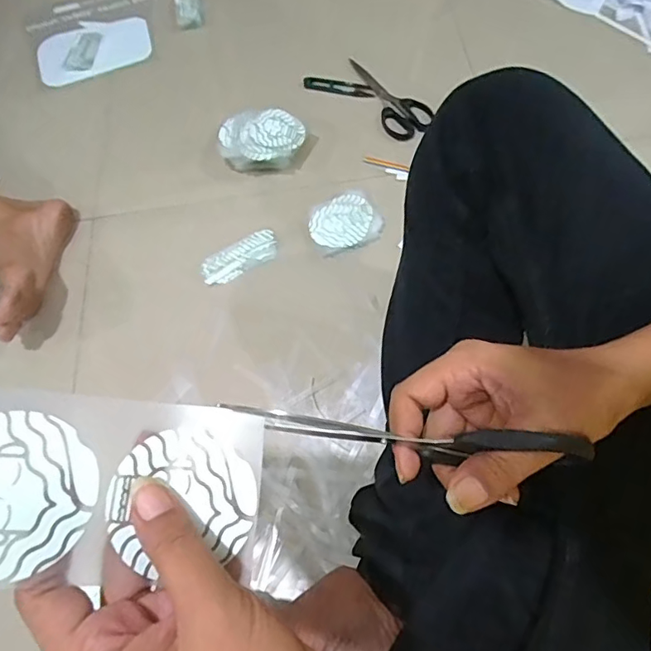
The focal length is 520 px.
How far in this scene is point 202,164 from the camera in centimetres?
78.2

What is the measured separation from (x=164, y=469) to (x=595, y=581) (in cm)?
36.9

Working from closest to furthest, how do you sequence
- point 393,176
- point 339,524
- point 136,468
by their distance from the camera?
point 136,468 < point 339,524 < point 393,176

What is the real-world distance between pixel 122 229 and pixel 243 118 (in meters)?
0.233

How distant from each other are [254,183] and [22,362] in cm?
38.7

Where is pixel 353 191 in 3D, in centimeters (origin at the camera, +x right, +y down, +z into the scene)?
(3.8, -18.3, 71.1)

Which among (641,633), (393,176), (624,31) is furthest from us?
(624,31)

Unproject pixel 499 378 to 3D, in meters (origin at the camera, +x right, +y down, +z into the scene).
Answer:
(0.099, 0.030, 0.296)

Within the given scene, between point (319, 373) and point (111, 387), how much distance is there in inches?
10.06

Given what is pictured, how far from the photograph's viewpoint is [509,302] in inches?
16.14

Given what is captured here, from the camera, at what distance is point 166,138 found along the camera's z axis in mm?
808

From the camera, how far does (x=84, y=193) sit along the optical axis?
0.760 metres

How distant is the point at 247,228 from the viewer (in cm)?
71.4

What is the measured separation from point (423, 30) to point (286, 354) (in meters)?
0.682

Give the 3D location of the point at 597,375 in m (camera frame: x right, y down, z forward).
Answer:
(0.151, 0.028, 0.289)

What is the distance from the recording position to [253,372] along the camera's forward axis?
0.633 meters

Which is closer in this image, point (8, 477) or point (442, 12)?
point (8, 477)

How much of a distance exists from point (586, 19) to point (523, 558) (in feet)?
2.735

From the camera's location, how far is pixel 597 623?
40.3 centimetres

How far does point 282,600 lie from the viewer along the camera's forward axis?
1.701 feet

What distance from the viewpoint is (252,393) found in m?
0.624

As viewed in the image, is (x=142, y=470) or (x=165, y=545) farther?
(x=142, y=470)

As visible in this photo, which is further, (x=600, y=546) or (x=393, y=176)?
(x=393, y=176)
